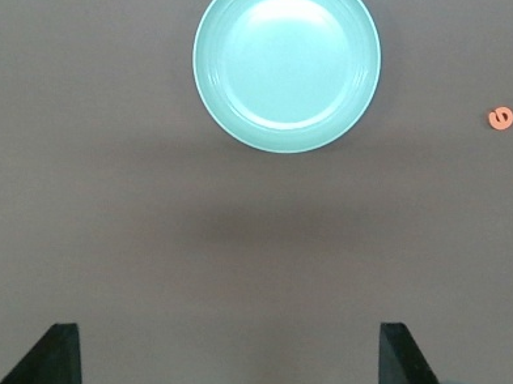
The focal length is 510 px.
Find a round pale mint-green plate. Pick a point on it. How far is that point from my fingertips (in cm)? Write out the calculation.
Where the fingertips would meet: at (231, 334), depth ~ 16.4 cm
Round pale mint-green plate: at (287, 55), depth ~ 55.3 cm
Forward = object depth - fingertip depth = 55.3 - 16.4 = 38.9 cm
Right of the fingertips ~ 3.6 cm
Down from the fingertips ~ -15.7 cm
Distance = sqrt(forward**2 + right**2 + down**2) = sqrt(38.9**2 + 3.6**2 + (-15.7)**2) = 42.1 cm
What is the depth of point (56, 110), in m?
0.580
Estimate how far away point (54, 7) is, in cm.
55.6
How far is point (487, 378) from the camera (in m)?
0.628
